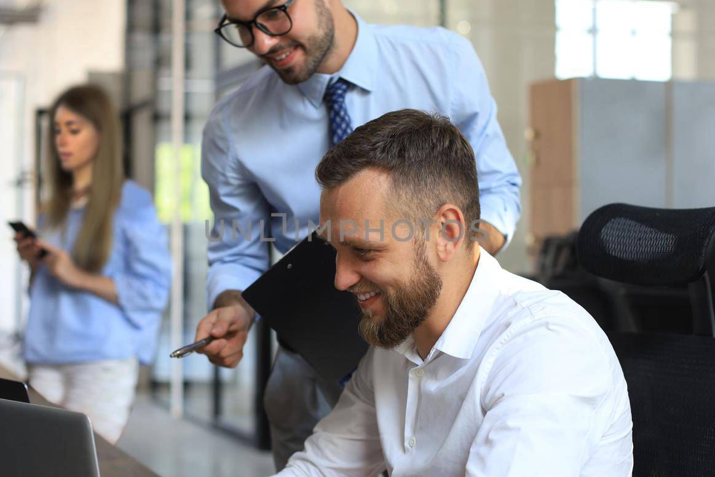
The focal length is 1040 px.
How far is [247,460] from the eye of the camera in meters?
5.68

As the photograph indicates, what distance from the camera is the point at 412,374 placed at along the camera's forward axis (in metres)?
1.49

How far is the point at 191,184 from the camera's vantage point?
7.28 metres

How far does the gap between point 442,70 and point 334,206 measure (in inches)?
29.9

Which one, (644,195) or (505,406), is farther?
(644,195)

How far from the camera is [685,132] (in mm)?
7147

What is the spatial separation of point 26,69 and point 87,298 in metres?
9.90

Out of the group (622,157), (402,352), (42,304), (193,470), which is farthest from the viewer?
(622,157)

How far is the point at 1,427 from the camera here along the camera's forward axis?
1078 millimetres

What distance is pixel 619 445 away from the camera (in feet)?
4.45

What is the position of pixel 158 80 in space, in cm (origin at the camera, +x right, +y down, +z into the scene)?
(-148, -118, 775)

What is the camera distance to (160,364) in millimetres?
7762

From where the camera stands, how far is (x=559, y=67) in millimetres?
7237

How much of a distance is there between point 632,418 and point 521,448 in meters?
0.49

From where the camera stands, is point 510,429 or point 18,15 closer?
point 510,429

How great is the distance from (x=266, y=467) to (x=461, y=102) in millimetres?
3804

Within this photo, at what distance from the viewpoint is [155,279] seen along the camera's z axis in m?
3.25

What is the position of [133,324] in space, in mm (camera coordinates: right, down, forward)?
(-693, 267, 3209)

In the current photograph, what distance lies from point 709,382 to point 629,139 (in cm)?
557

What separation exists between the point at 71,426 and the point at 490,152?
126 cm

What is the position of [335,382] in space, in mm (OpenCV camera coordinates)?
(-40, 270, 1954)

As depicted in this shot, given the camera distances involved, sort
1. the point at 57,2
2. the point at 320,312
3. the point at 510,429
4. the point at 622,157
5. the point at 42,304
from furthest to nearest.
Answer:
1. the point at 57,2
2. the point at 622,157
3. the point at 42,304
4. the point at 320,312
5. the point at 510,429

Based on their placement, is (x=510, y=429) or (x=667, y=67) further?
(x=667, y=67)
